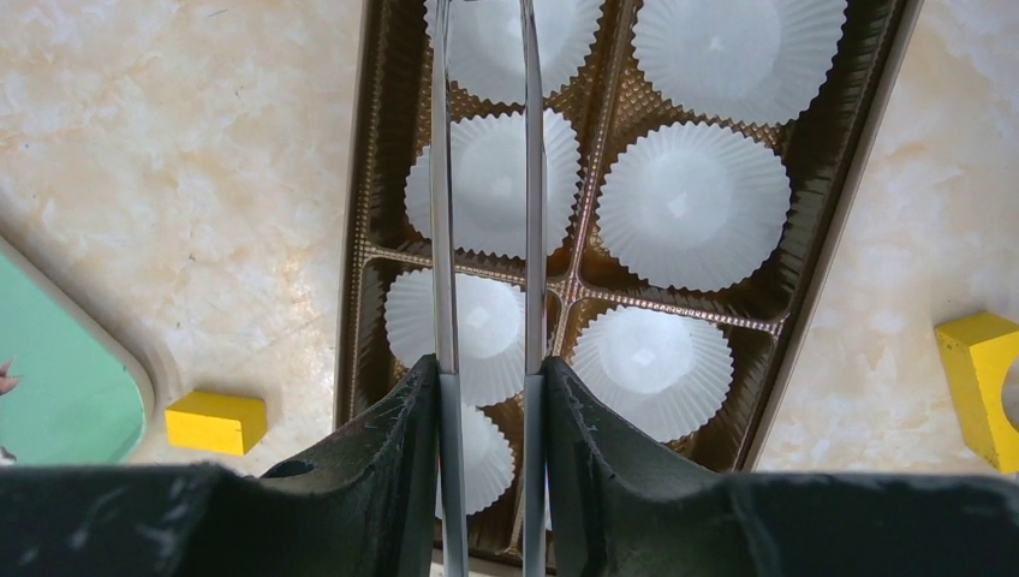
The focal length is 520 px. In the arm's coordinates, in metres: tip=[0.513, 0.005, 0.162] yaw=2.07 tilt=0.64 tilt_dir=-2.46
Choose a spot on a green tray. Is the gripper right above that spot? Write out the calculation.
Green tray: pixel (76, 411)
Going straight down, the gripper lands at: (534, 270)
Error right in the picture: about -0.306 m
Error up in the picture: about -0.108 m
Picture right, in the arm's axes = (cos(yaw), sin(yaw)) = (cos(2.07), sin(2.07)) = (-0.479, 0.878)
Picture up, in the arm's axes = (-sin(yaw), cos(yaw)) = (-0.878, -0.479)
Move = error right * picture right + error up * picture up = -0.306 * (-0.479, 0.878) + (-0.108) * (-0.878, -0.479) = (0.241, -0.217) m
New position = tip + move = (0.513, 0.005) + (0.241, -0.217) = (0.754, -0.212) m
Length of the move = sqrt(0.241^2 + (-0.217)^2) = 0.324 m
Lined up (within 0.02 m)? 0.324 >= 0.02, so no
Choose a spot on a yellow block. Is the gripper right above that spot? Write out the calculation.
Yellow block: pixel (214, 421)
Going straight down, the gripper lands at: (534, 270)
Error right in the picture: about -0.187 m
Error up in the picture: about -0.094 m
Picture right, in the arm's axes = (cos(yaw), sin(yaw)) = (cos(2.07), sin(2.07)) = (-0.479, 0.878)
Picture up, in the arm's axes = (-sin(yaw), cos(yaw)) = (-0.878, -0.479)
Move = error right * picture right + error up * picture up = -0.187 * (-0.479, 0.878) + (-0.094) * (-0.878, -0.479) = (0.172, -0.119) m
New position = tip + move = (0.513, 0.005) + (0.172, -0.119) = (0.685, -0.114) m
Length of the move = sqrt(0.172^2 + (-0.119)^2) = 0.209 m
Lined up (within 0.02 m)? 0.209 >= 0.02, so no
